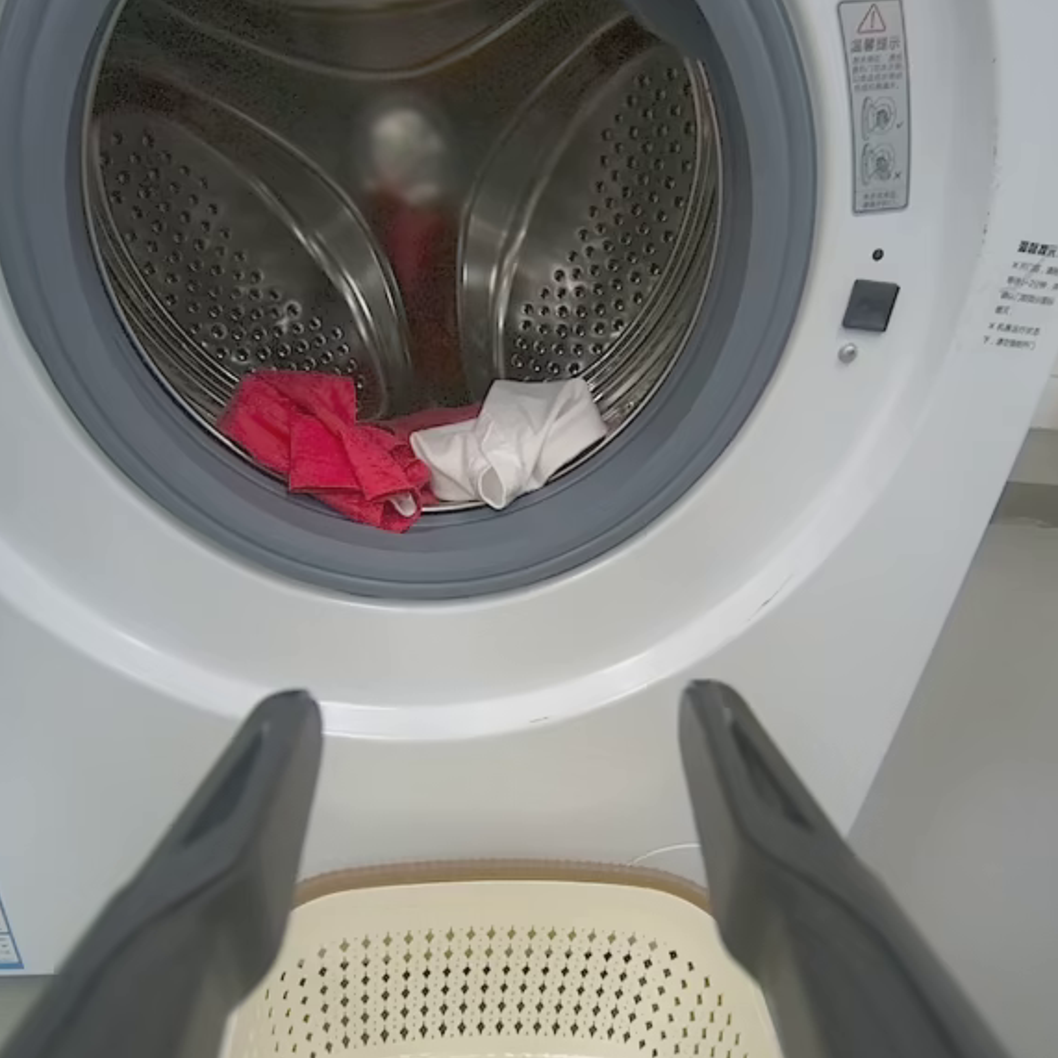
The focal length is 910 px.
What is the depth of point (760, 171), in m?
0.370
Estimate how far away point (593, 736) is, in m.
0.510
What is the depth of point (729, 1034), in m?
0.494
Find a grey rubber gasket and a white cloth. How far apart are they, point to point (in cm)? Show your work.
Grey rubber gasket: pixel (475, 553), depth ≈ 46.6 cm
White cloth: pixel (491, 456), depth ≈ 51.0 cm
Gap across the image ≈ 5.4 cm
Depth gap = 51.0 − 46.6 = 4.4 cm
Total distance = √(gap across the image² + depth gap²) = √(5.4² + 4.4²) = 7.0 cm
